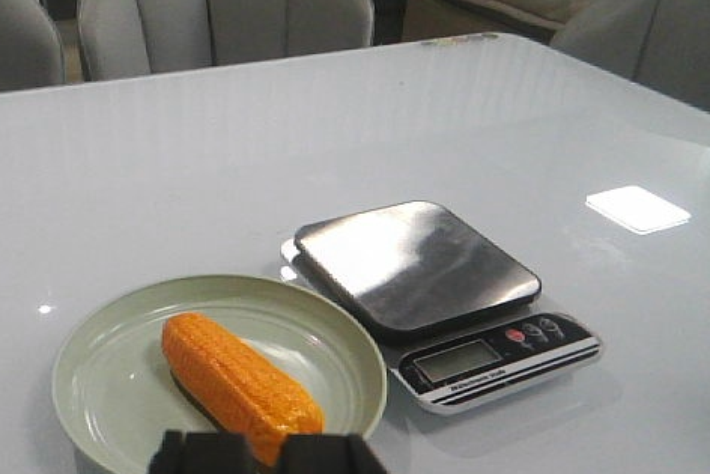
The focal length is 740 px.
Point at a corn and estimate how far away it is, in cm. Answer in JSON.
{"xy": [253, 399], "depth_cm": 39.6}
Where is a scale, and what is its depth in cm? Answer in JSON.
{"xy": [442, 300], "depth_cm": 49.2}
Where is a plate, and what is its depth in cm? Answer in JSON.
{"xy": [119, 399], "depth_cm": 44.0}
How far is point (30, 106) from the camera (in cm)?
82.5
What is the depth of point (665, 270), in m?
0.603
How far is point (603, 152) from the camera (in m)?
0.782
